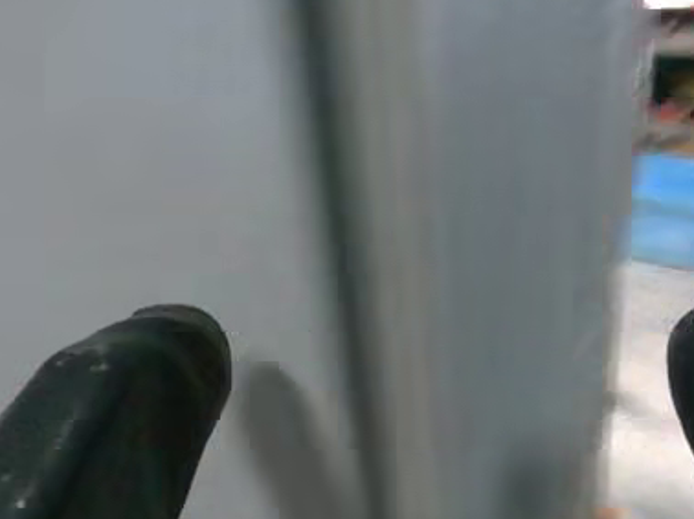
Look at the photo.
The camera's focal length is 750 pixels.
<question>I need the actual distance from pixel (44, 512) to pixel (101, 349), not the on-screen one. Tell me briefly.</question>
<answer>Somewhere around 2.1 cm.</answer>
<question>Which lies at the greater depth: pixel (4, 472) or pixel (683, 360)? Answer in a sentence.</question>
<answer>The more distant is pixel (683, 360).</answer>
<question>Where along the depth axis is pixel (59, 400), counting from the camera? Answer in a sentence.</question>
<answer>It's about 7.1 cm away.</answer>
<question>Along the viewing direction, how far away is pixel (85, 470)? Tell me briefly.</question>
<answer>Approximately 6.6 cm.</answer>
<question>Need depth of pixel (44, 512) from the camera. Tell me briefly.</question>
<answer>Depth: 6.1 cm.</answer>
